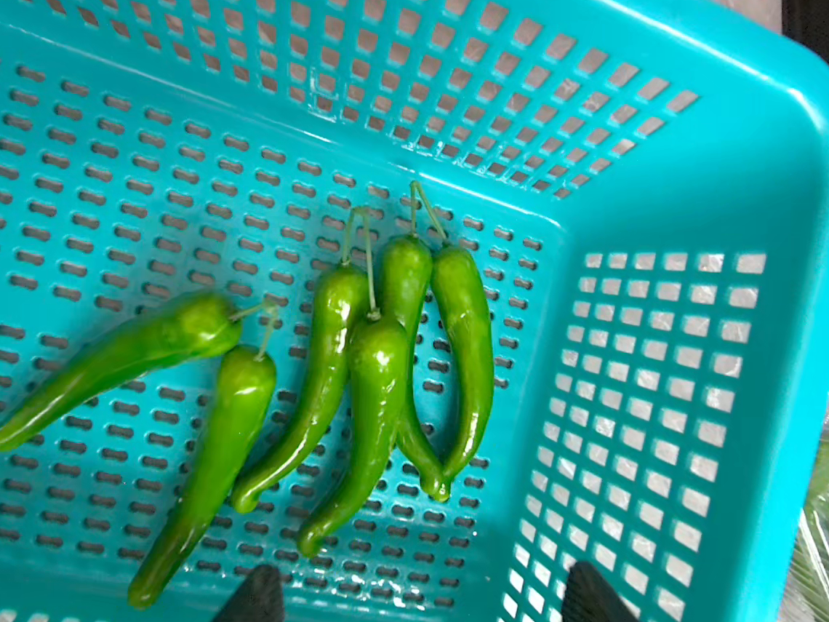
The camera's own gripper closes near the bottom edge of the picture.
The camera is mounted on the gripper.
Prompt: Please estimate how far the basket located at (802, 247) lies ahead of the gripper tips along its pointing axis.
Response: 7 cm

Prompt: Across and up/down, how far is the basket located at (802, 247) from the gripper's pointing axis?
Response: right 11 cm / up 4 cm

